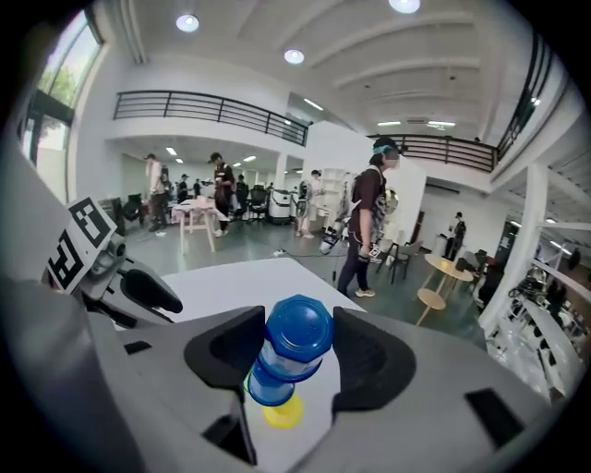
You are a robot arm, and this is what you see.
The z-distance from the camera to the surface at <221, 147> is 168.4 inches.
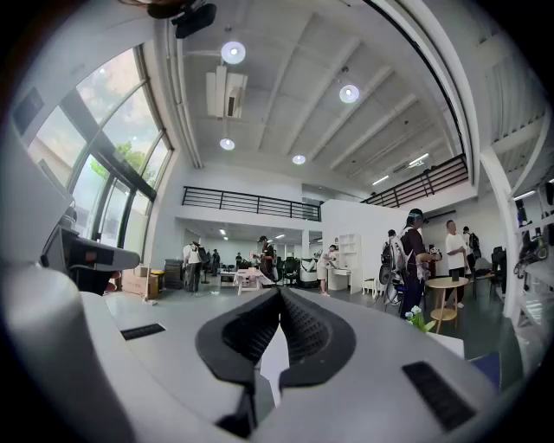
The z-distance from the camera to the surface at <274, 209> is 257.2 inches.
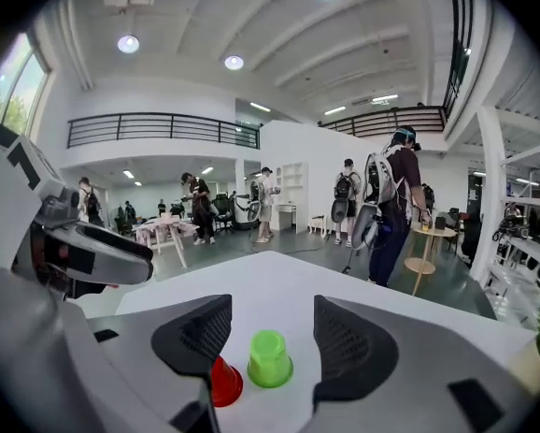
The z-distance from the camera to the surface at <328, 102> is 278.5 inches.
